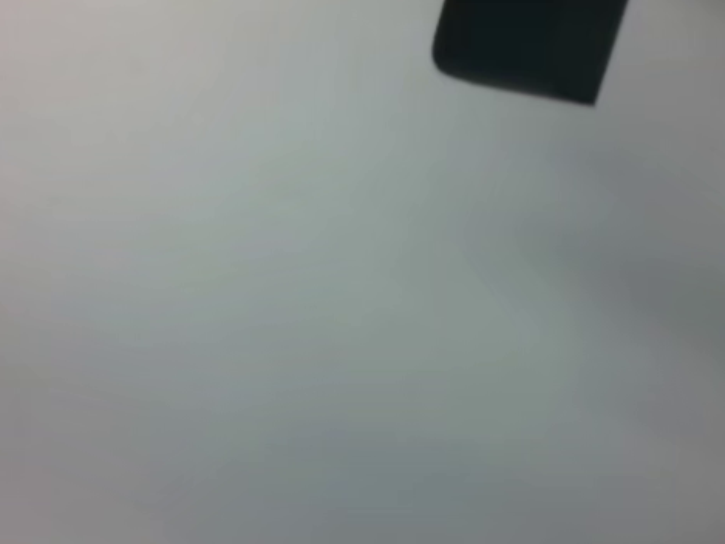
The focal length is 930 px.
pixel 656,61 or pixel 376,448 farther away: pixel 656,61
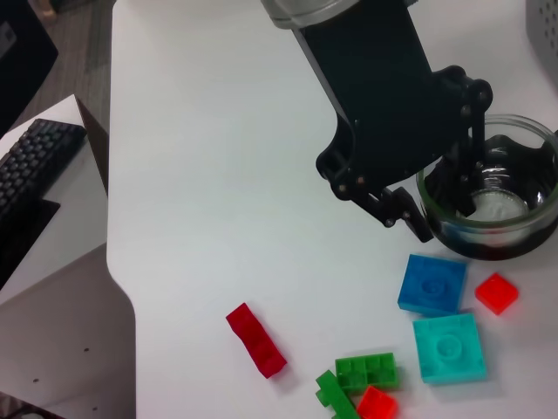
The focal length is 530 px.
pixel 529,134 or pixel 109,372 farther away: pixel 109,372
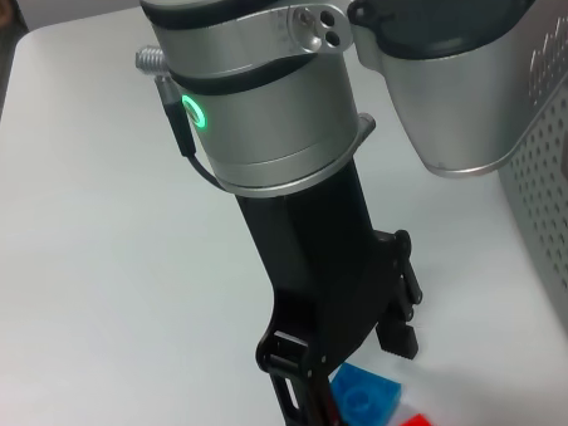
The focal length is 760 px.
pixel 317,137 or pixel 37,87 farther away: pixel 37,87
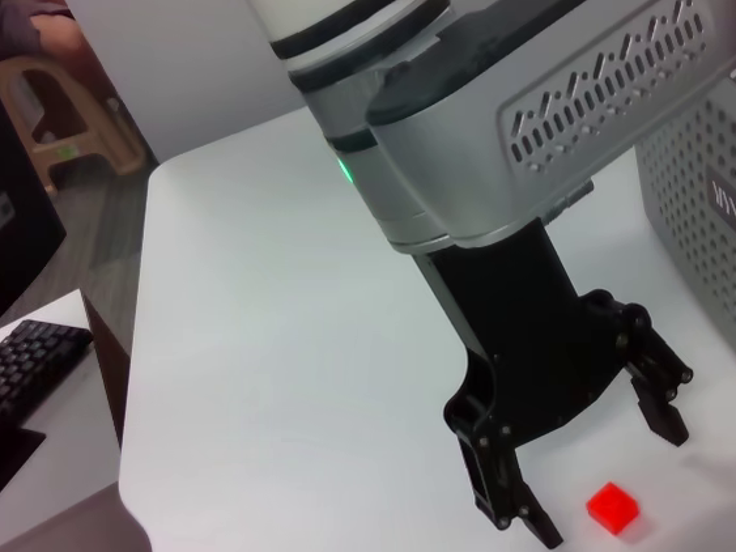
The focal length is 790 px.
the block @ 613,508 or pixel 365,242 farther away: pixel 365,242
